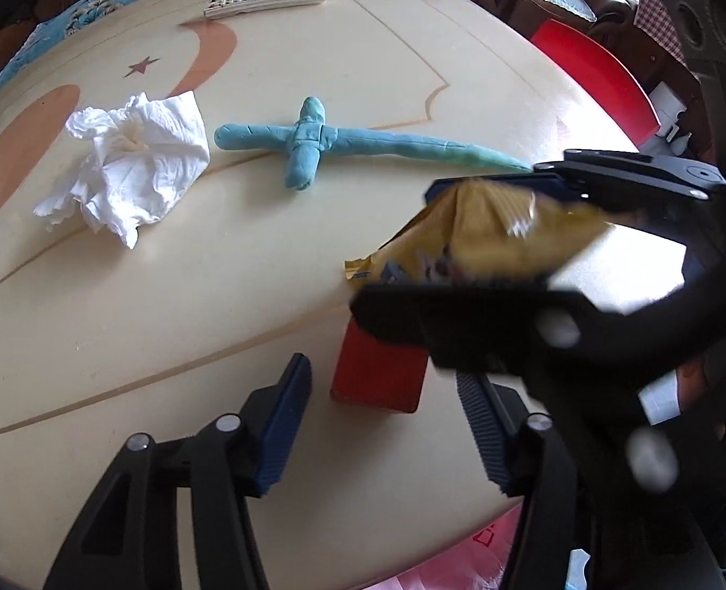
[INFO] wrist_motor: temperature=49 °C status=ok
(1) Hey, which is nearer the camera, the spot at pixel (632, 256) or the red block at (381, 373)? Use a full sentence.
Solution: Looking at the spot at pixel (632, 256) and the red block at (381, 373), what sits nearer the lens is the red block at (381, 373).
(2) The spot at pixel (393, 356) is how far from the camera? Round it. Use a full sentence.
Solution: The estimated depth of the spot at pixel (393, 356) from the camera is 4 inches.
(3) i need the depth for the spot at pixel (533, 266)
Round it. Use a full sentence.
Solution: Along the camera's viewing axis, the spot at pixel (533, 266) is 3 inches out.
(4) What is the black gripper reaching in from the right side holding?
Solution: A crinkled gold wrapper
(5) Give the depth of the wrapper at (487, 242) relative to the camera. Round it. Use a full sentence.
Solution: Along the camera's viewing axis, the wrapper at (487, 242) is 3 inches out.
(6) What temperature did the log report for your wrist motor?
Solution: 49 °C
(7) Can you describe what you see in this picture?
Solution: Two black grippers are over a cream-coloured table, one holding a shiny gold wrapper and the other with its jaws on either side of a red block, with a crumpled white tissue and a blue-green cross-shaped object further back.
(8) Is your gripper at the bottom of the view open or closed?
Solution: It is open, with its two jaws apart.
